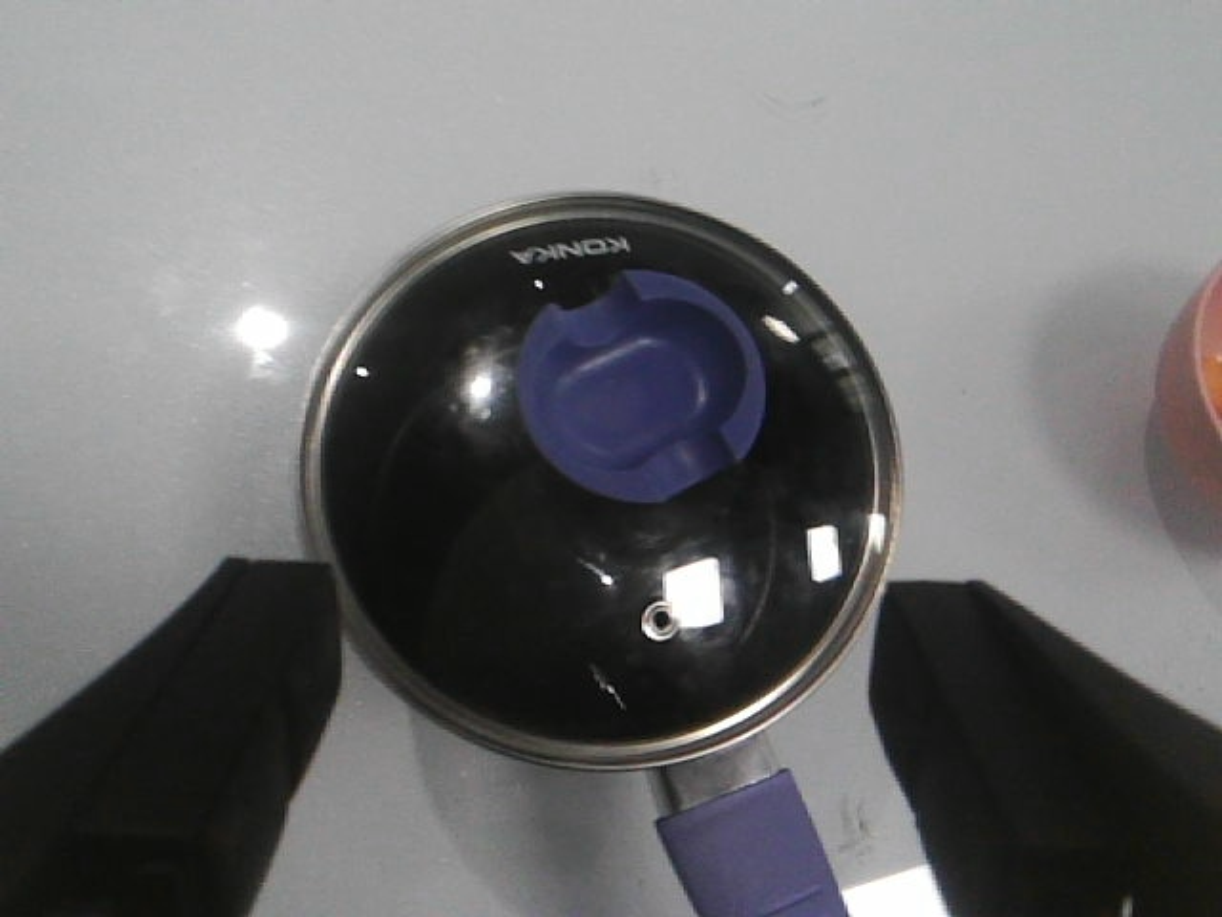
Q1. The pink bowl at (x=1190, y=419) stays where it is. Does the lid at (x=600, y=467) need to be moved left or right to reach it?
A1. right

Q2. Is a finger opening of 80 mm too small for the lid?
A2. yes

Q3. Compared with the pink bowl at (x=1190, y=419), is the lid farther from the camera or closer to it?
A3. closer

